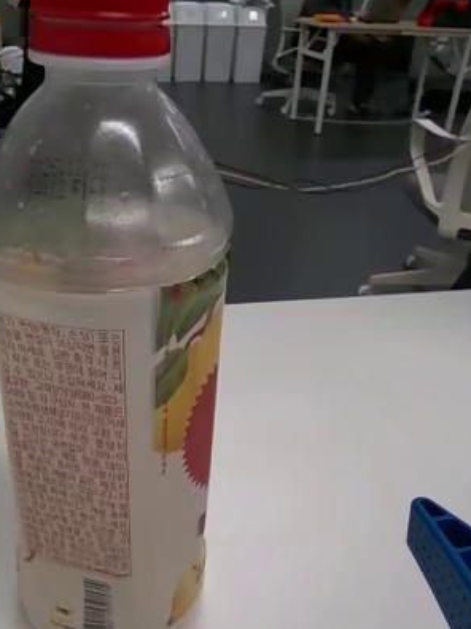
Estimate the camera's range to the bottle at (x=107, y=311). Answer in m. Around 0.140 m
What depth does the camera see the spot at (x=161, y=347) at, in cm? Around 15.2 cm
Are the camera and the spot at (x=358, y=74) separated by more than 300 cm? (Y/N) Y
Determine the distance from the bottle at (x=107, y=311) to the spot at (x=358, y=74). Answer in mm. Around 5631 mm
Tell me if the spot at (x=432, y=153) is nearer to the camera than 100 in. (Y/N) Y
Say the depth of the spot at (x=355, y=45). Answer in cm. Around 517.1 cm
